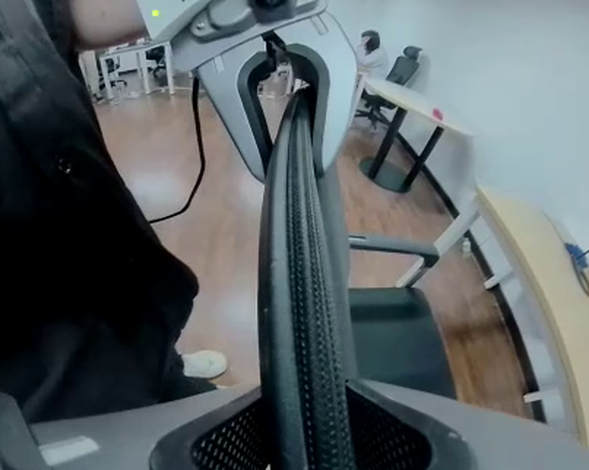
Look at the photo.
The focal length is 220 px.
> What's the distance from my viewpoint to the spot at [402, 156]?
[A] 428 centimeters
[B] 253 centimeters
B
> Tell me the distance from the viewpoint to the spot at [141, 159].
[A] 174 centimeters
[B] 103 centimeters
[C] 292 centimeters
A
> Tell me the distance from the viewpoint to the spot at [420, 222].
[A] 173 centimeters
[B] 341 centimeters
A
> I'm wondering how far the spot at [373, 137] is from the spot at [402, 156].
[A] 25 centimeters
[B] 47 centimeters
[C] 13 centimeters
B
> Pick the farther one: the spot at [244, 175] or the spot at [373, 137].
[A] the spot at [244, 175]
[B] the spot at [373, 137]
B
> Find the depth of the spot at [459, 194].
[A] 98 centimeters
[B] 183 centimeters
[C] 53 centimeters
B
